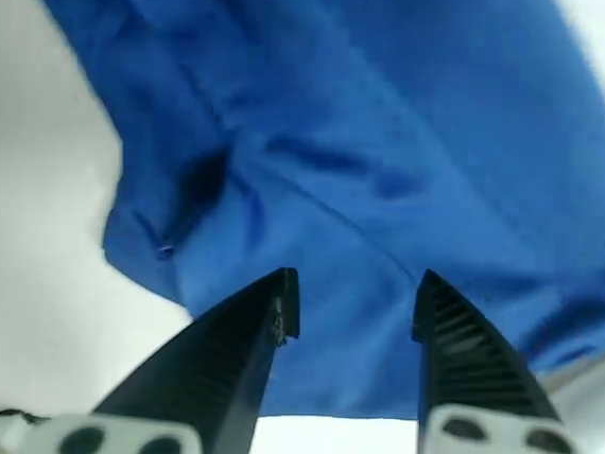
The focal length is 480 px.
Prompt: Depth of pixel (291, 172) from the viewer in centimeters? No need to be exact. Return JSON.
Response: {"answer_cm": 17}

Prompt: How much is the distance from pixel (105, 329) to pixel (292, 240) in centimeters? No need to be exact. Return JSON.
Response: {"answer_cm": 9}

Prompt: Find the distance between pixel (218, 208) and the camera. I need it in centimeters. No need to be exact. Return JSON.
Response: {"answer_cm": 18}

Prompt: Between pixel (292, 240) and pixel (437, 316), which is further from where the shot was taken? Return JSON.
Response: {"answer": "pixel (292, 240)"}

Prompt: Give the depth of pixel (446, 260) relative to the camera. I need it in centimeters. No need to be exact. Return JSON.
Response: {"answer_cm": 18}

